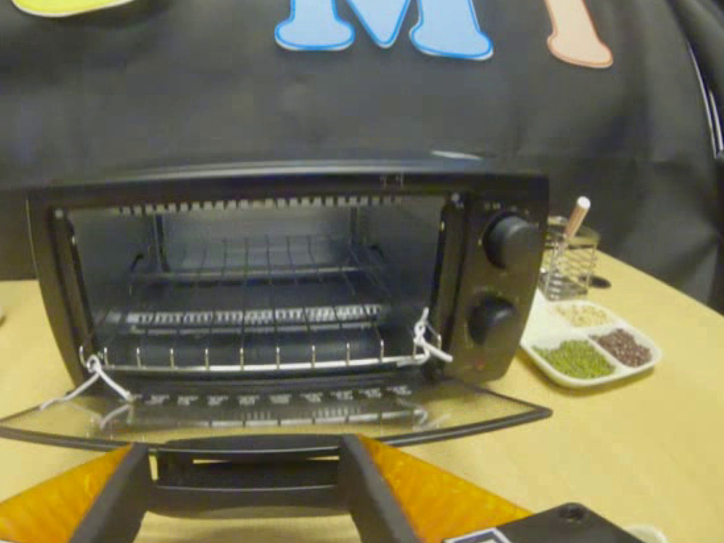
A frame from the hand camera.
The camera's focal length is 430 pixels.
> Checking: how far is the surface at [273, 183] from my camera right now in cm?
I'd say 23.1 cm.
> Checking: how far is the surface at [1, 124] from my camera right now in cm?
I'd say 41.5 cm.
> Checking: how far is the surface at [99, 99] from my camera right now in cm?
I'd say 46.2 cm.
